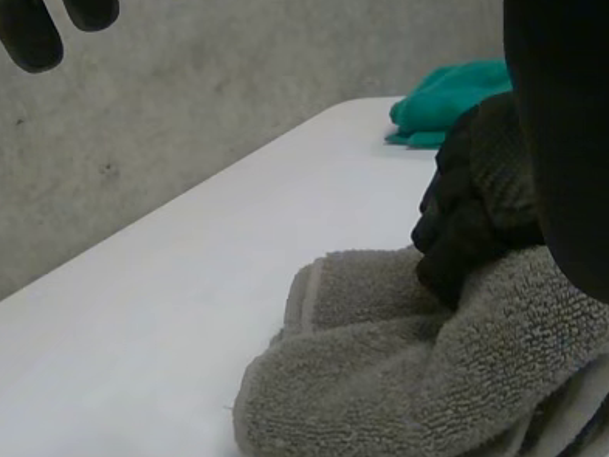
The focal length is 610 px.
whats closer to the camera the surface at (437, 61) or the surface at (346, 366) the surface at (346, 366)
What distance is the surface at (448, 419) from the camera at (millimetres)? 253 millimeters
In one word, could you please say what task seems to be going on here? Folding
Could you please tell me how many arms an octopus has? An octopus has eight arms.
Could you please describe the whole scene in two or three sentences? A black gloved or robotic hand is holding a grey terry cloth towel on a white table. A folded green cloth lies farther back on the table, and a plain grey concrete-like wall is behind it. Dark gripper parts are visible at the edges of the view.
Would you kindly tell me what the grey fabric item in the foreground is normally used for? It is normally used for drying the skin or wiping things dry.
